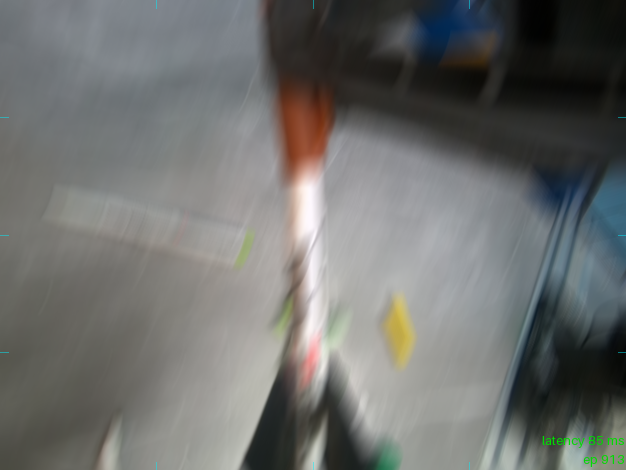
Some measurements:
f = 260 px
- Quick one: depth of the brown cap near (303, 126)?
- Close to 0.065 meters.
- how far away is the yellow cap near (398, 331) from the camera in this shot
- Around 0.244 meters.
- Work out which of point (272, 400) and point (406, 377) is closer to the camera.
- Going with point (272, 400).
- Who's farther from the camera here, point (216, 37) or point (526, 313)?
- It's point (526, 313).
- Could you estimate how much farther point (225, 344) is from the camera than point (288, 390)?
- The gap is 0.111 meters.
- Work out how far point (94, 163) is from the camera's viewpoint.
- Estimated at 0.185 meters.
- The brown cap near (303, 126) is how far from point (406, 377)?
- My estimate is 0.247 meters.
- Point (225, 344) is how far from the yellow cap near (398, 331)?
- roughly 0.153 meters
